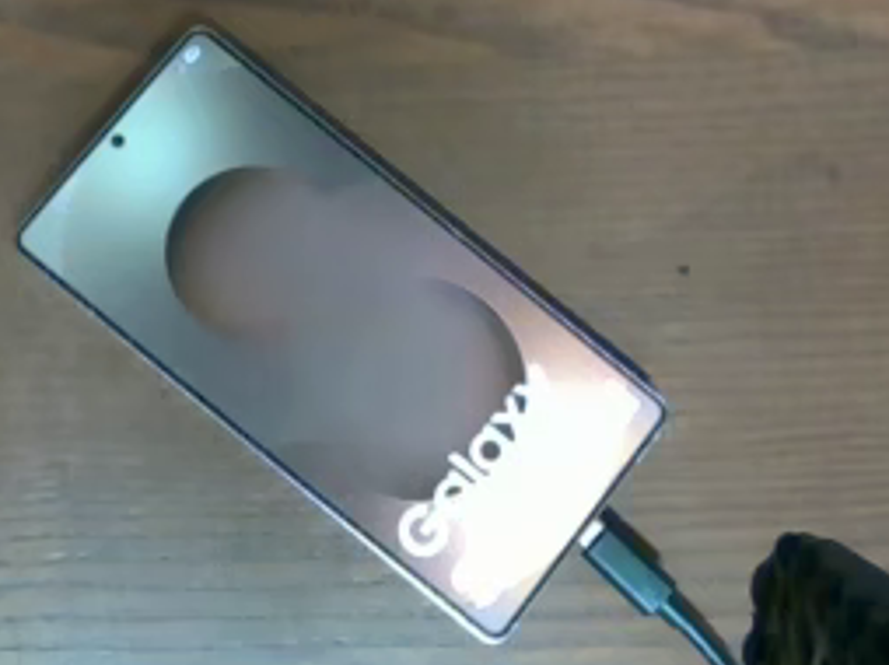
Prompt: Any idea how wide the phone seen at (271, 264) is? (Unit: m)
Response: I'd put it at 0.078 meters.

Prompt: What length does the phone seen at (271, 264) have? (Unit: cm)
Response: It measures roughly 16.1 centimeters.

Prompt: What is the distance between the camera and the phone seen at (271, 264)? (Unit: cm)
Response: The phone seen at (271, 264) sits about 29.4 centimeters away.

